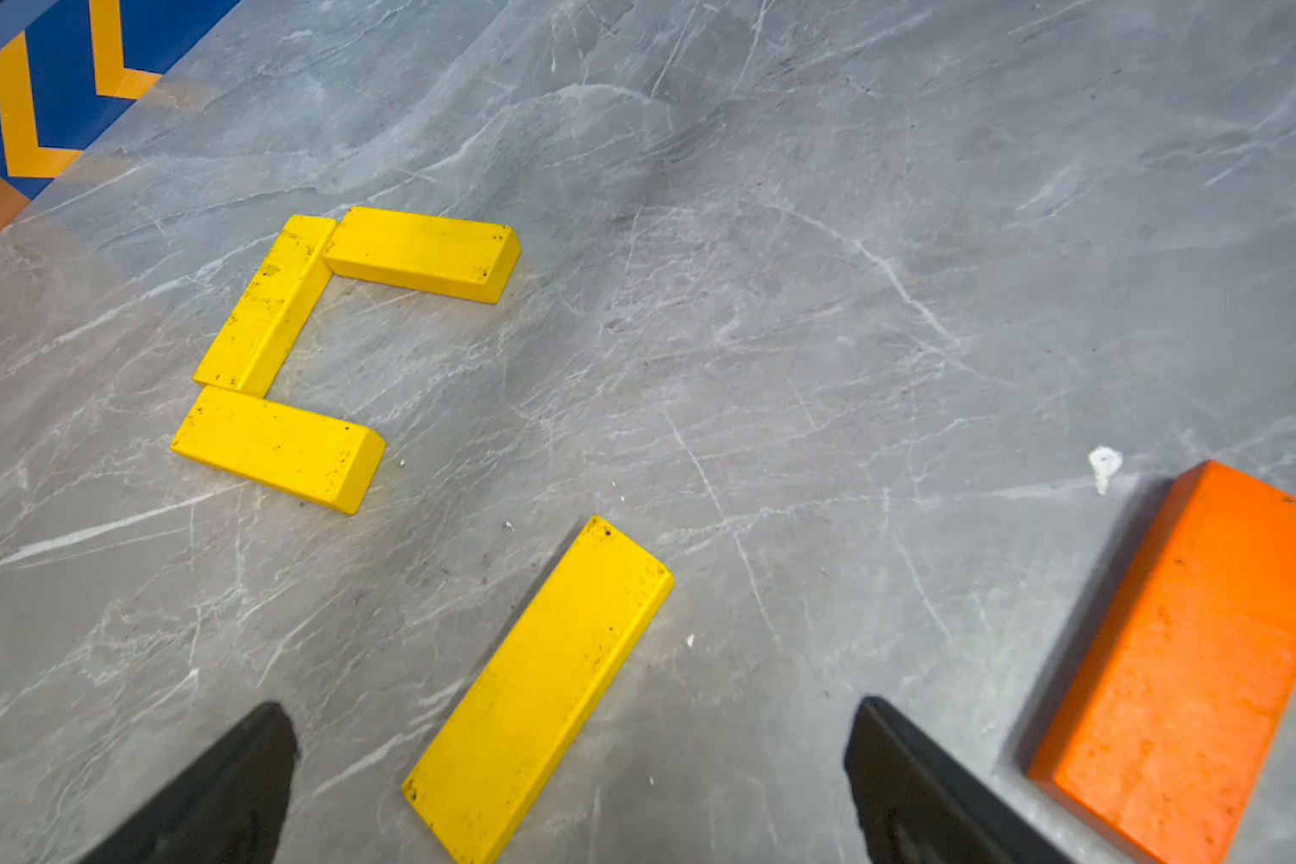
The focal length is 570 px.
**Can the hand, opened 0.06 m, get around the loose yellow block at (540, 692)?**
Yes

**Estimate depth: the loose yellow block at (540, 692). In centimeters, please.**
16.3

